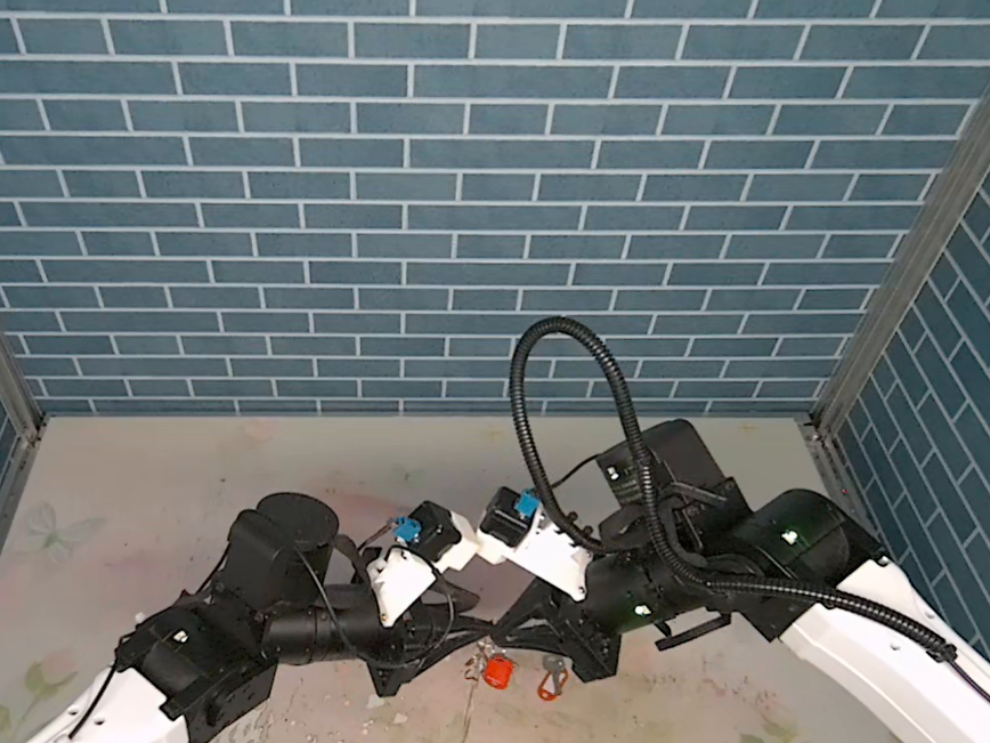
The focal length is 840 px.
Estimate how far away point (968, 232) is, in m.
0.984
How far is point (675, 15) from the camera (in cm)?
84.4
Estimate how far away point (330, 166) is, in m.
0.970
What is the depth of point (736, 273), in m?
1.086
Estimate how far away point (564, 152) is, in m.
0.953
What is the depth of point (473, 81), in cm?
89.2
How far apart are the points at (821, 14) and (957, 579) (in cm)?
65.1
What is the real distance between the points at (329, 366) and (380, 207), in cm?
26.8
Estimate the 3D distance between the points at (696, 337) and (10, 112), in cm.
89.4
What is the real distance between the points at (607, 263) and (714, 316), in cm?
18.3
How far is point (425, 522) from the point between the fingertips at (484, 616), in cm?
14.0
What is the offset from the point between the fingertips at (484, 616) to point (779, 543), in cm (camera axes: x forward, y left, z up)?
-19.7, -15.1, 7.2
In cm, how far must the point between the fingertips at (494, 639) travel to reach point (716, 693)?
40.6
